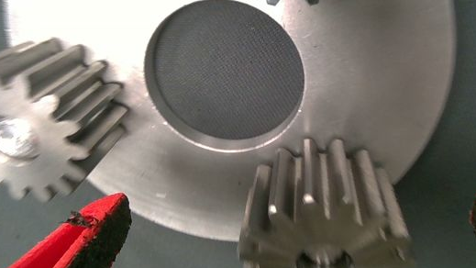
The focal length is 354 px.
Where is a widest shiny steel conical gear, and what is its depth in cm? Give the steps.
Location: (326, 231)
Edge pixels: (243, 215), (410, 237)
Apparent size = sqrt((410 - 243)^2 + (237 - 215)^2) = 168 px
Physical size ≈ 4.7 cm
Distance = focal length * physical size / apparent size = 354 * 4.7 / 168 = 9.9 cm
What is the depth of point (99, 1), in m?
0.10
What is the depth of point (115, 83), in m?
0.11
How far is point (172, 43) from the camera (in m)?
0.11
